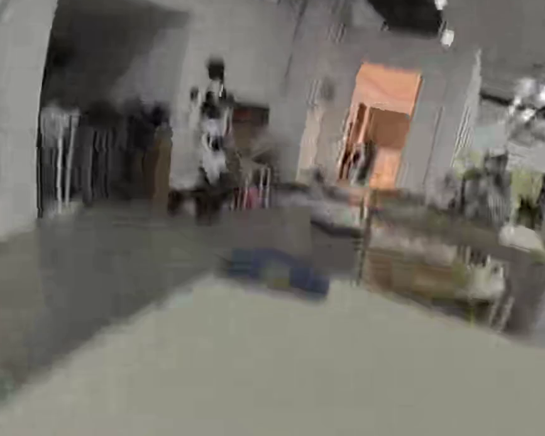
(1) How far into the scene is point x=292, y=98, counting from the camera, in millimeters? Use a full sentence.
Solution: From the lens, point x=292, y=98 is about 6068 mm away.
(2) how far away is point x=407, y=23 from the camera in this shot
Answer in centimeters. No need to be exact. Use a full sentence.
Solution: Looking through the camera, point x=407, y=23 is about 529 cm away.
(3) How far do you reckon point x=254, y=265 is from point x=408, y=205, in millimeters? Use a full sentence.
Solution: The estimated distance from point x=408, y=205 to point x=254, y=265 is 894 mm.
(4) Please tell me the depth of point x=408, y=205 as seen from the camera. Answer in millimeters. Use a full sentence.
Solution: Point x=408, y=205 appears at a camera distance of 1531 mm.
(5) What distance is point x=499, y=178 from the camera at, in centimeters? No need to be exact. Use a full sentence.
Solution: The range from the camera to point x=499, y=178 is 140 cm.
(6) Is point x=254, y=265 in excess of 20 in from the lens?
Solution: Yes.
